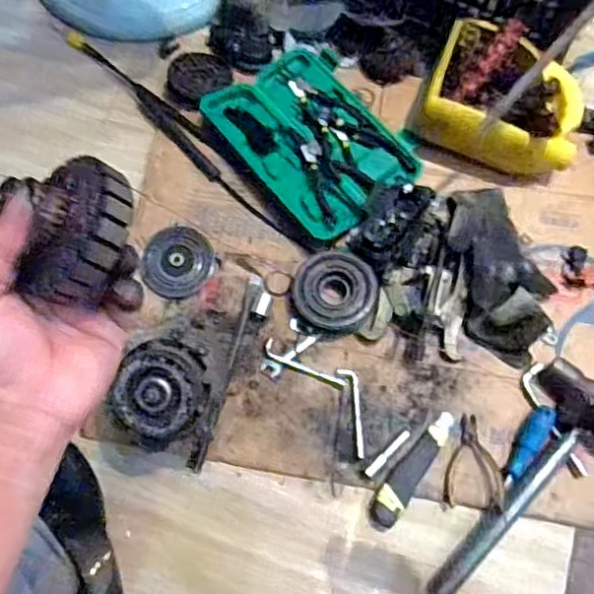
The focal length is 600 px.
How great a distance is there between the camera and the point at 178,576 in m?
0.728

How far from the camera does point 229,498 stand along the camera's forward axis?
759 millimetres

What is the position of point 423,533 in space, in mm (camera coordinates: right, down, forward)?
(155, 293, 753)

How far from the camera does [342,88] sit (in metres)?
0.954

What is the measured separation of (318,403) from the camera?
2.623ft

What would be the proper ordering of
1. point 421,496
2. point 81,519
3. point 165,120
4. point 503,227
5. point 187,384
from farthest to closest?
point 165,120, point 503,227, point 421,496, point 81,519, point 187,384

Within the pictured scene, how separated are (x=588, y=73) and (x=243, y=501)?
85.6cm

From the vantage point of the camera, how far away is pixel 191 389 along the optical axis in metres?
0.628

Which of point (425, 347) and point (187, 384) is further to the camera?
point (425, 347)

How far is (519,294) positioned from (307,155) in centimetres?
35.0

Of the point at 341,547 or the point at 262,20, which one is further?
the point at 262,20

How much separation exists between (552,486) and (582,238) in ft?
1.133

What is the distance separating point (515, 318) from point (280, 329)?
1.004ft

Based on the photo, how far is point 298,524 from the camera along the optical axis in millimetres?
759

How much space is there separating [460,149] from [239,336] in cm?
40.0

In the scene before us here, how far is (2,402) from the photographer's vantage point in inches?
10.90

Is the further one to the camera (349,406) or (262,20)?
(262,20)

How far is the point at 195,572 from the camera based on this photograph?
73.3 cm

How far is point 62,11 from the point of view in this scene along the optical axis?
3.357 ft

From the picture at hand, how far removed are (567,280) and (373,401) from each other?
0.326 metres

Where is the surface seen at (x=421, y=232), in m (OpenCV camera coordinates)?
(0.174, -0.090, 0.866)

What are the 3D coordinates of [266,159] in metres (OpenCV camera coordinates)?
(-0.046, -0.204, 0.894)

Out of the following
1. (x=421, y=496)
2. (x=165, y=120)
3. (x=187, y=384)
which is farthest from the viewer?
(x=165, y=120)
